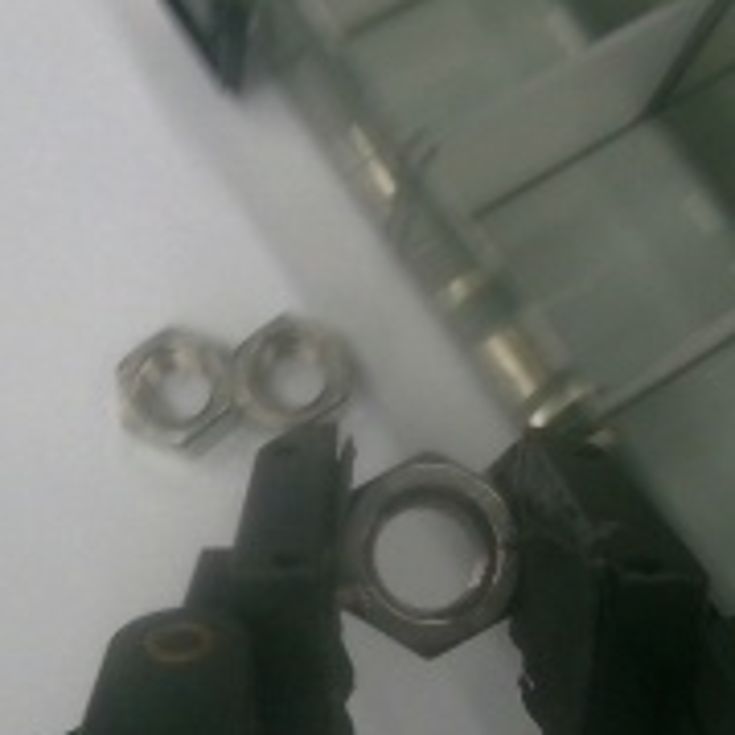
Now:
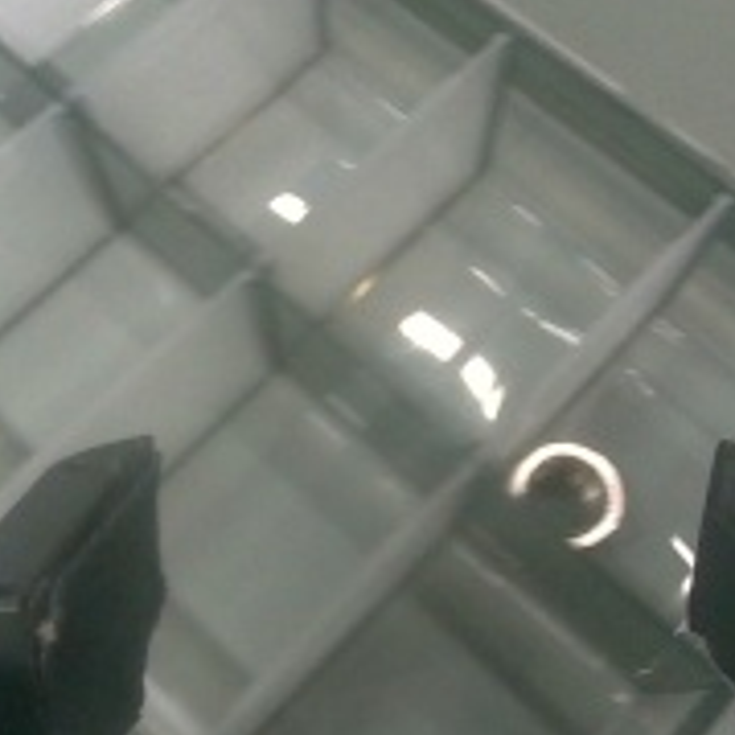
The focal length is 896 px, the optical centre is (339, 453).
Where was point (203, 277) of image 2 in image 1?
[592, 12]
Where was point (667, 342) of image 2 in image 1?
out of view
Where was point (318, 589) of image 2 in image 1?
[645, 329]
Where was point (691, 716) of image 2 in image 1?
out of view
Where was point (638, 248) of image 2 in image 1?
out of view
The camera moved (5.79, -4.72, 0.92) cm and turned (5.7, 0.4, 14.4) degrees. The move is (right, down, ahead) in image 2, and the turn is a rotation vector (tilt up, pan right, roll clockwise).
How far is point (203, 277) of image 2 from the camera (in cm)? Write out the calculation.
Same point in image 1: (592, 12)
Lens distortion: small
Without the rotation = (592, 12) rotated by (-5.7, -0.4, -14.4) degrees = (473, 73)
Shift in x = 473 - 203 = 270 px
Pixels from centre = 473 - 339 = 134 px
Depth = (focal length * move right - pixels from centre * move ahead) / shift = (896 * 5.79 - 134 * 0.92) / 270 = (5187.84 - 123.28) / 270 = 5064.56 / 270 = 18.8 cm
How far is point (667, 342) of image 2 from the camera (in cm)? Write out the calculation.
Same point in image 1: out of view, so can't triangulate
Depth by eye ≈ 18.2 cm
